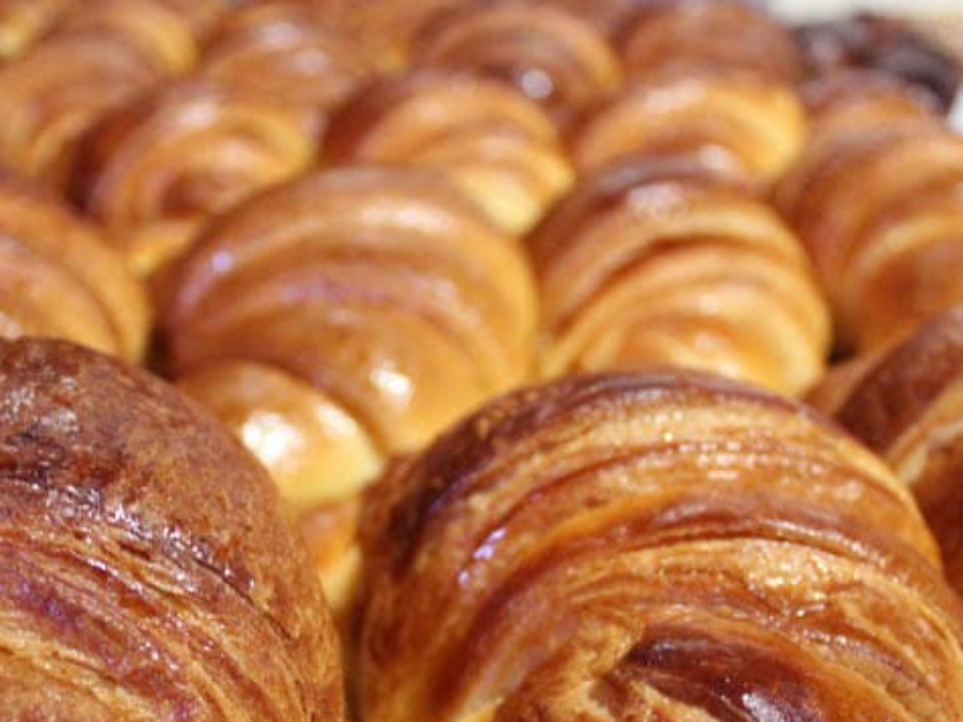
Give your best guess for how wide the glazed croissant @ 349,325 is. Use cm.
About 7.9 cm, judging by the image.

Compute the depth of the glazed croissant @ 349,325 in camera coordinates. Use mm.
Looks like 453 mm.

